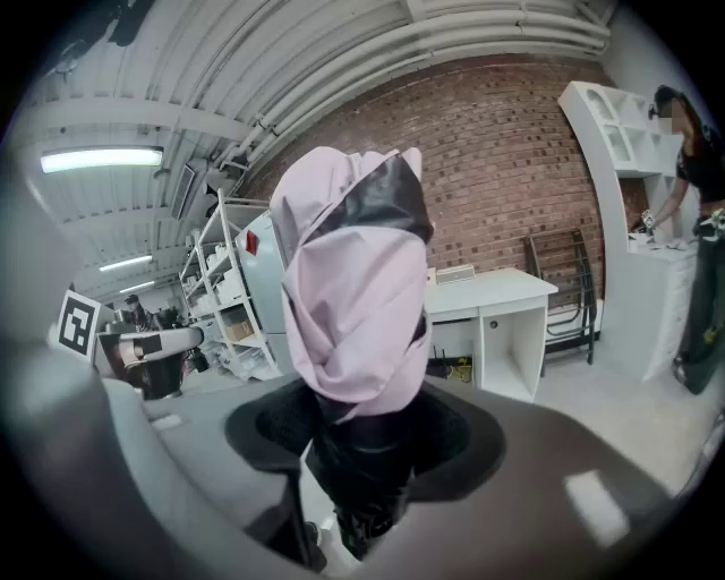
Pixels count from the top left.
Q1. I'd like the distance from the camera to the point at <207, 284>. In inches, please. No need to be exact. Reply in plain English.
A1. The distance from the camera to the point at <207, 284> is 65 in.

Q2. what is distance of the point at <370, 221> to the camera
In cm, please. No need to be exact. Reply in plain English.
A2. In this image, the depth of the point at <370, 221> is roughly 6 cm.

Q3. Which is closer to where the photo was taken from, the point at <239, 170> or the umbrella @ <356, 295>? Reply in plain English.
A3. The point at <239, 170> and the umbrella @ <356, 295> differ in depth, and the closer of them is the umbrella @ <356, 295>.

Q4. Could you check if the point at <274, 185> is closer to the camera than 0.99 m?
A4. No.

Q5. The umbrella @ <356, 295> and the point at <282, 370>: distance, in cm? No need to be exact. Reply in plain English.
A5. The umbrella @ <356, 295> and the point at <282, 370> are 166 cm apart.

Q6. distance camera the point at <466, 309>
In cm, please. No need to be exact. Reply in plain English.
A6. From the lens, the point at <466, 309> is about 68 cm away.

